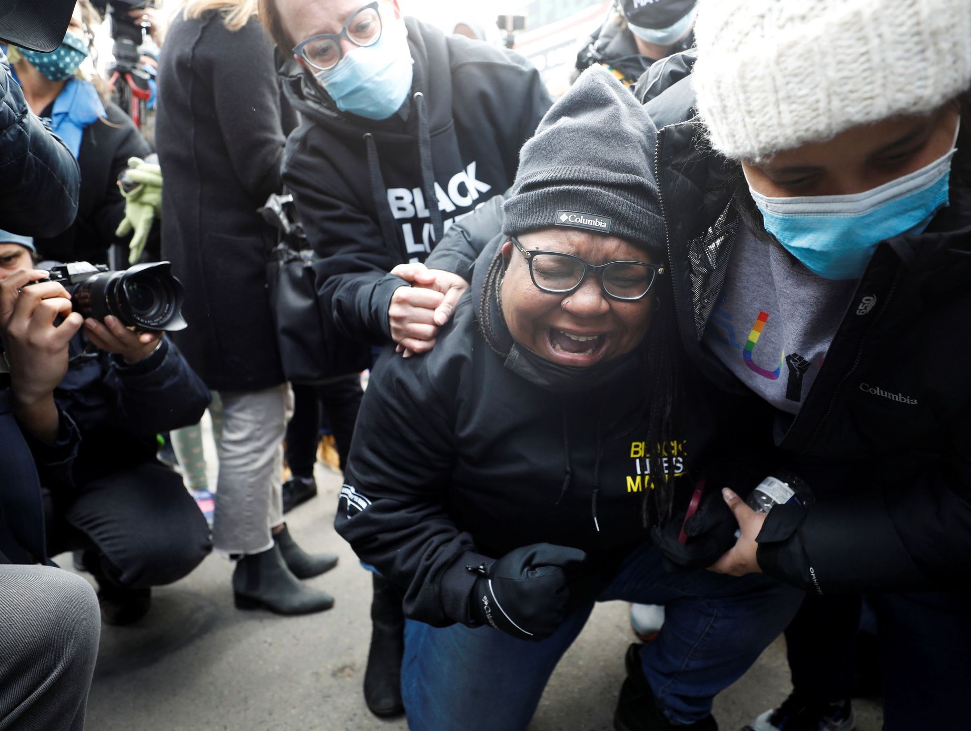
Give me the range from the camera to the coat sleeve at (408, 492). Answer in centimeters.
129.1 centimeters
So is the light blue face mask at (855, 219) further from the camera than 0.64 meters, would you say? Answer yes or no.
yes
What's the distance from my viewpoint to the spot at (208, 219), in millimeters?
1710 millimeters
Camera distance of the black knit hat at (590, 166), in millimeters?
1144 millimeters
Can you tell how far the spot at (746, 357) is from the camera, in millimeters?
1211 millimeters
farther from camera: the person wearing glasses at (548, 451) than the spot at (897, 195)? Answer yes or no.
yes
